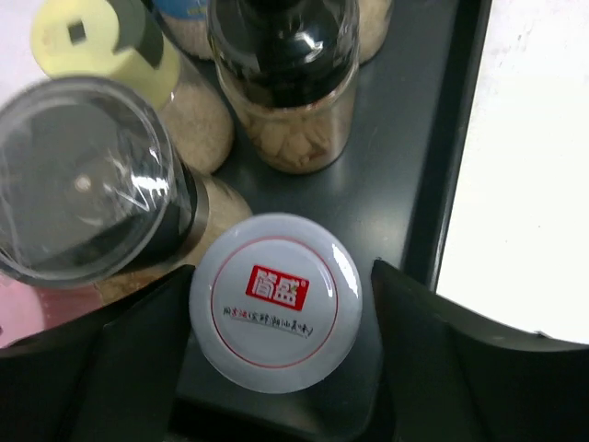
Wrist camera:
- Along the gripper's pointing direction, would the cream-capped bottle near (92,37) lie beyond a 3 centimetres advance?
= Yep
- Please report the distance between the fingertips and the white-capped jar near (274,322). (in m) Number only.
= 0.030
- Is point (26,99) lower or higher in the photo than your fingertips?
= Higher
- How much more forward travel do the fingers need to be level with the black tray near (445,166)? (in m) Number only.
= 0.085
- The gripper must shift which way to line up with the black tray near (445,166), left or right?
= right
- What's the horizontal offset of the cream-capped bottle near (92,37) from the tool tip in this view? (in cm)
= 7.2 to the left
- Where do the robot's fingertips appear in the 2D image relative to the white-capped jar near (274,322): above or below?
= Above
